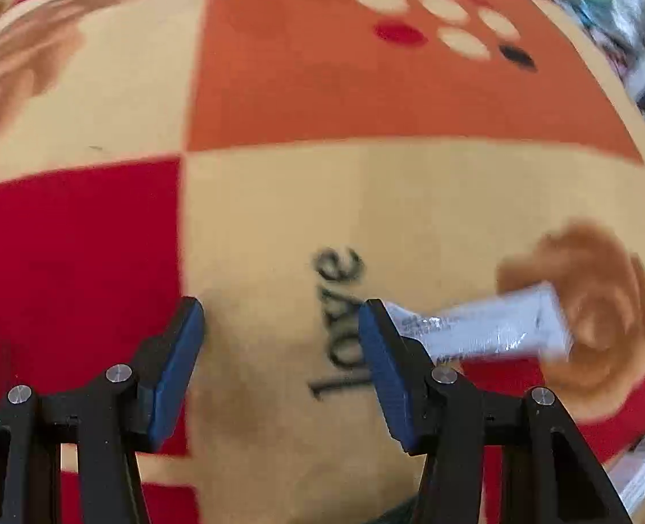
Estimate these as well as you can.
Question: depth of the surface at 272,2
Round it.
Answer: Approximately 18 cm.

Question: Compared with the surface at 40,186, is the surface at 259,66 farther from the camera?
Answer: Yes.

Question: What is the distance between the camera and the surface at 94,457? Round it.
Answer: Approximately 5 cm.

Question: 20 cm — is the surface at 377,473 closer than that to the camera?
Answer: Yes.

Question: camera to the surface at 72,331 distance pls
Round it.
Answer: Approximately 11 cm.

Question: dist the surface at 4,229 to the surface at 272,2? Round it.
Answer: Approximately 21 cm.

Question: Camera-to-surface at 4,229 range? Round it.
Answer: Approximately 11 cm.

